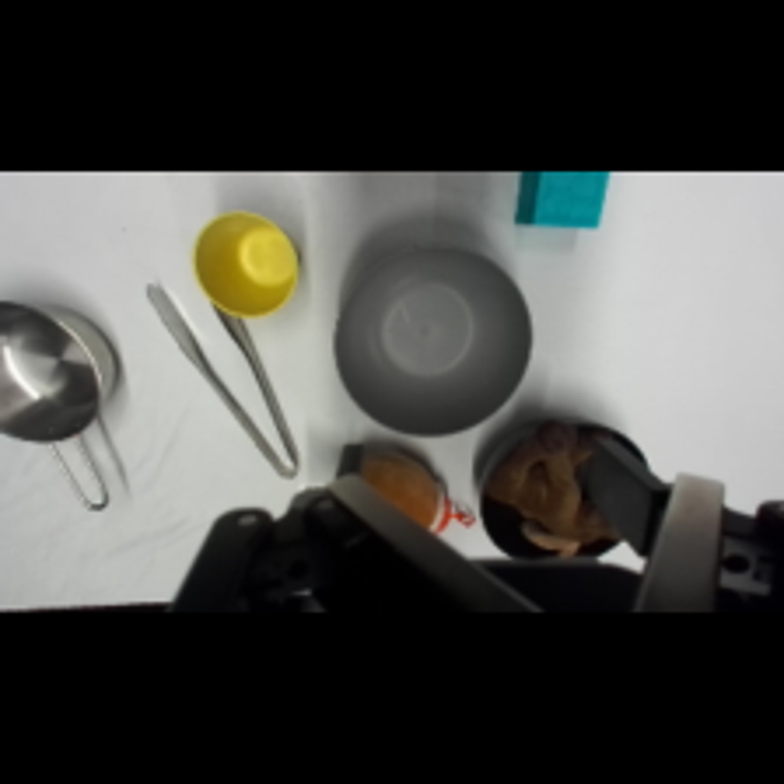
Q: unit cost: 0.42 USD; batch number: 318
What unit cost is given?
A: The unit cost is 0.42 USD.
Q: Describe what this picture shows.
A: A robot's dark gripper reaches over a white surface holding several containers, metal tongs, a shiny metal pan and a teal block-shaped object.
Q: The bowl located at x=432, y=337 width (centimeters)? Tell me briefly.
A: Roughly 17.3 cm.
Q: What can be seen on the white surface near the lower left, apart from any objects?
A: There are faint creases or wrinkles in it.
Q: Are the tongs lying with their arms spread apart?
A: Yes, the arms of the tongs are spread open.
